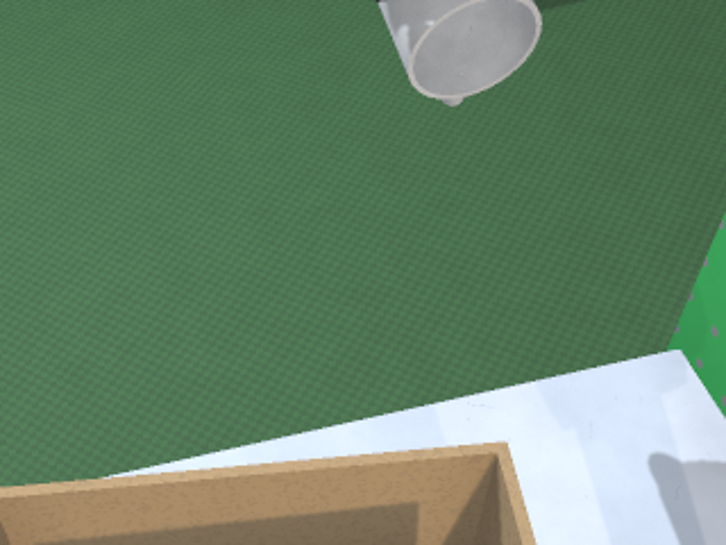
The z-distance from the camera to pixel (495, 325) is 180 cm.
From pixel (169, 512) to pixel (268, 525) it is 6 cm.
In the real scene, pixel (606, 35) and pixel (78, 496) are separated by 196 cm, point to point.
Pixel (606, 35) appears at a camera distance of 234 cm.
